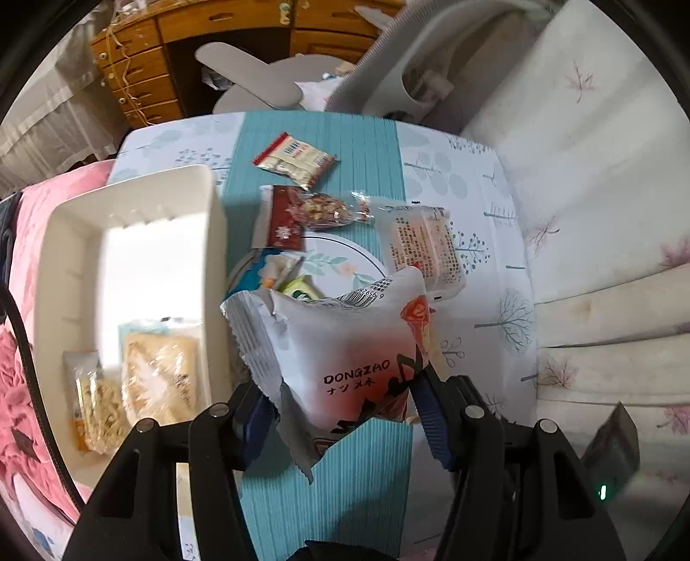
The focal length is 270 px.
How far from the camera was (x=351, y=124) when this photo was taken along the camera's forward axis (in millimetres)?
339

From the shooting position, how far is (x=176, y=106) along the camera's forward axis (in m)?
0.796

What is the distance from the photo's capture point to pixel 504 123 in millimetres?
329

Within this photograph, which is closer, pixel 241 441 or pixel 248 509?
pixel 241 441

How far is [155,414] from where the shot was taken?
0.190 metres

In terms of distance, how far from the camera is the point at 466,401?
0.257 ft

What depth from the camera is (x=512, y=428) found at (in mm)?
67

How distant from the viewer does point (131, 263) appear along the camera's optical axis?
248mm

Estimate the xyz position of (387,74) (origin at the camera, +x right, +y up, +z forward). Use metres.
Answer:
(0.066, 0.324, 0.293)

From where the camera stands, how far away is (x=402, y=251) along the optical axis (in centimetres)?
26.7

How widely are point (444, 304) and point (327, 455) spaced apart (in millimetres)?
225

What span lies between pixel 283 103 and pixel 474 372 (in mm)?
466

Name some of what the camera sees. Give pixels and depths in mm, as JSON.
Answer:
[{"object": "round plate", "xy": [337, 263], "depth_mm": 295}, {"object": "teal runner", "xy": [319, 143], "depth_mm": 323}, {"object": "white bin", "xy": [129, 241], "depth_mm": 251}, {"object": "pale cracker pack", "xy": [159, 370], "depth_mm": 208}, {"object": "nut bar", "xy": [319, 212], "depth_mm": 270}, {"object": "red-edged packet", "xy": [296, 159], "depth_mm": 293}]

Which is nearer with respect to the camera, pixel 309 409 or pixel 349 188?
pixel 309 409

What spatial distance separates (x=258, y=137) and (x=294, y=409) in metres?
0.350

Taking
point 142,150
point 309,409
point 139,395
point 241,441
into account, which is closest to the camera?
point 241,441

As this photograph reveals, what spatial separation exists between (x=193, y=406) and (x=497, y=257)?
16.60 inches

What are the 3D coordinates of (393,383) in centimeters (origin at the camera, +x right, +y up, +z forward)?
(1.9, -3.4, 9.5)
